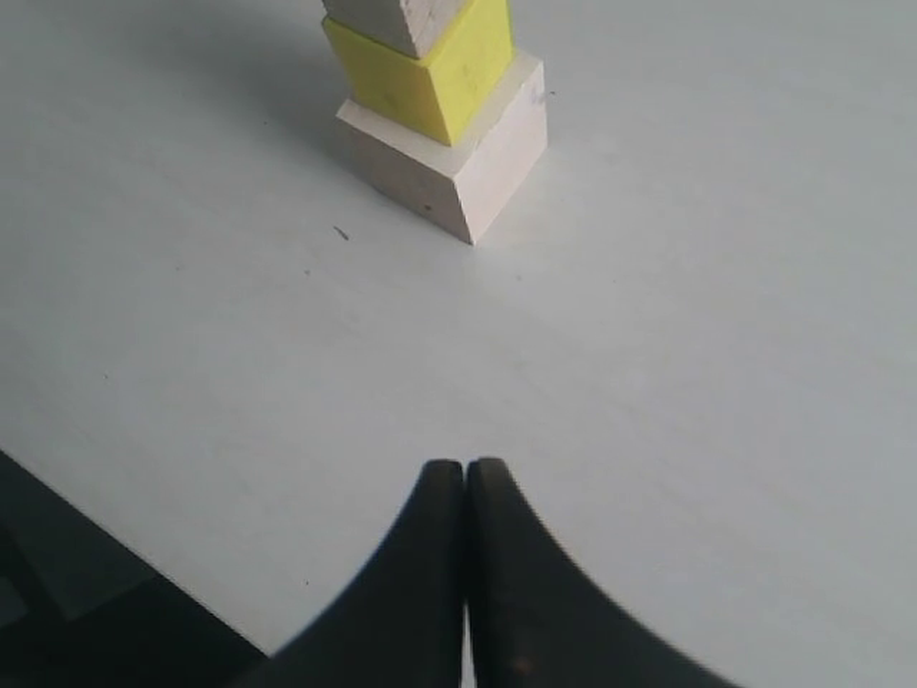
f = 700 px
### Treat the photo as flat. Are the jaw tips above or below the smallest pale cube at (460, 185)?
In the photo, the jaw tips are below the smallest pale cube at (460, 185).

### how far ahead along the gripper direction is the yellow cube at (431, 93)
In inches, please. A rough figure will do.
About 9 inches, forward only.

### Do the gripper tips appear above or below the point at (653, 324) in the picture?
In the picture, the gripper tips are below the point at (653, 324).

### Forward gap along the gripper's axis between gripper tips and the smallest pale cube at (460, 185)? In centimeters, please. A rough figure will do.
Approx. 26 centimeters.

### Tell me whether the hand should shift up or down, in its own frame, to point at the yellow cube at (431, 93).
It's up in the gripper's frame.

